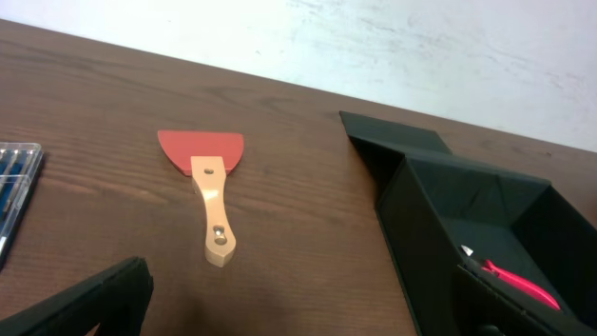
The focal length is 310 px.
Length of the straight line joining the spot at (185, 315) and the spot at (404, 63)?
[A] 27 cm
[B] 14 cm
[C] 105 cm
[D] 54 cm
D

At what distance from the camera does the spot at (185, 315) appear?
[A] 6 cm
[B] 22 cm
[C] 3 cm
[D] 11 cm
B

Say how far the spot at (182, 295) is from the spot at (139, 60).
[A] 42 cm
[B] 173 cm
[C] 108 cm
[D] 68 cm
A

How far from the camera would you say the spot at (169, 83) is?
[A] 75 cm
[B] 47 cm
B

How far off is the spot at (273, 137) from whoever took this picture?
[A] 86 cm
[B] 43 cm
B

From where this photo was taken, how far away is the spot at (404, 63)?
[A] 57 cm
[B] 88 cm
A

